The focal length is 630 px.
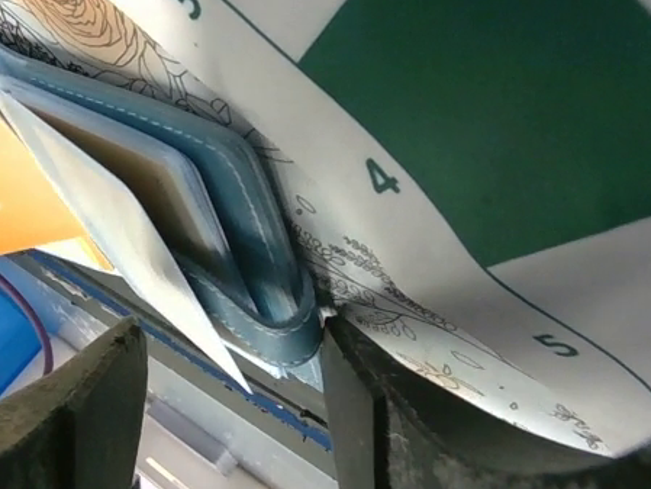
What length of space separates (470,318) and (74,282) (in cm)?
26.5

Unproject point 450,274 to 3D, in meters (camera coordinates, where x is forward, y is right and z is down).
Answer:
(0.100, 0.019, 0.005)

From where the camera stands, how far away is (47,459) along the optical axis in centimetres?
6.9

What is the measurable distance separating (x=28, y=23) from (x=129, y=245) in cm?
5.2

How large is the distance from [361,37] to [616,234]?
0.117ft

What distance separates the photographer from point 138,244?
0.134m

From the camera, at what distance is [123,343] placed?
116 mm

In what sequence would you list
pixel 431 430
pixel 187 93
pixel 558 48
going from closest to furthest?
pixel 558 48, pixel 431 430, pixel 187 93

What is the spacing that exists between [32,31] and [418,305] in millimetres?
96

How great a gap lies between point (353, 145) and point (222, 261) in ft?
0.155

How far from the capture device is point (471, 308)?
0.105 m

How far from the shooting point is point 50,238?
17.7cm

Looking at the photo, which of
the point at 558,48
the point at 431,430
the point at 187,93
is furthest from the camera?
the point at 187,93

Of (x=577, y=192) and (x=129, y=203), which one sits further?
(x=129, y=203)

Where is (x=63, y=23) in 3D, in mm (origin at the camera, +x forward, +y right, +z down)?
(113, -50, -42)

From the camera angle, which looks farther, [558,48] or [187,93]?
[187,93]

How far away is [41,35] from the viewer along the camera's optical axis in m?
0.122

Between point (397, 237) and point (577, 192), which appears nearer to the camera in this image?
point (577, 192)

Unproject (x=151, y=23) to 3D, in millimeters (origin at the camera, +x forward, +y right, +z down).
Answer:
(93, -27, -34)

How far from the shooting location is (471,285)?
9.9 cm

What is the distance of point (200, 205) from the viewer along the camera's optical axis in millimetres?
113

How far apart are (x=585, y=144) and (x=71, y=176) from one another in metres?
0.108

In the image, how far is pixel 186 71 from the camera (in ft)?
0.334
